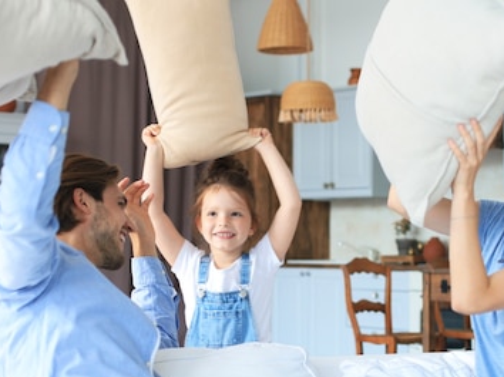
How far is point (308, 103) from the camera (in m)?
6.555
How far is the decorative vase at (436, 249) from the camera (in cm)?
778.9
